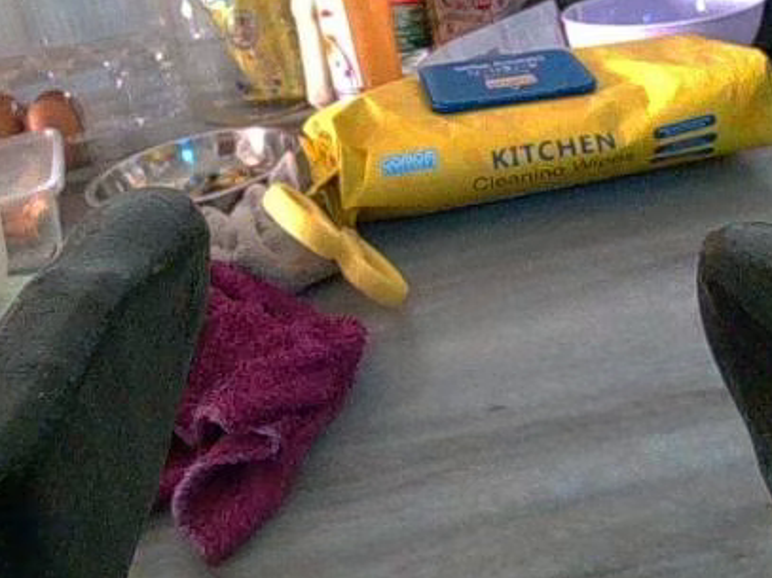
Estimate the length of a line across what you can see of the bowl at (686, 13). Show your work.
True size: about 14.2 cm
Edges: (564, 15), (761, 12)
Apparent size = sqrt((761 - 564)^2 + (15 - 12)^2) = 197 px
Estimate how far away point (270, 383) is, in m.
0.25
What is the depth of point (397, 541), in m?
0.22
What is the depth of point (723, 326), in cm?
9.4
